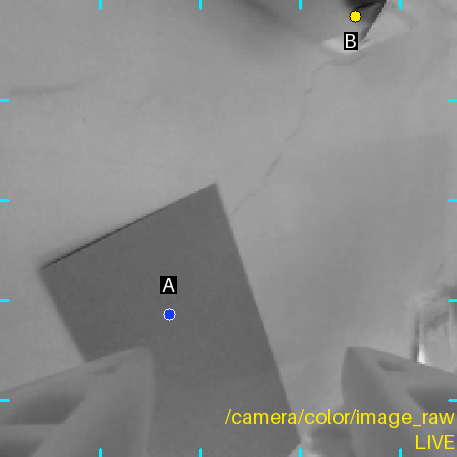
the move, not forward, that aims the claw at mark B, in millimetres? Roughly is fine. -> 59 millimeters to the right and 88 millimeters up
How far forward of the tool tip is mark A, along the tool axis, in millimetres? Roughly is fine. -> approx. 86 millimeters
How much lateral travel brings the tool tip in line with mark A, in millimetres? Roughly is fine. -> 39 millimeters to the left
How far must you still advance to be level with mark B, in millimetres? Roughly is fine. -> approx. 160 millimeters
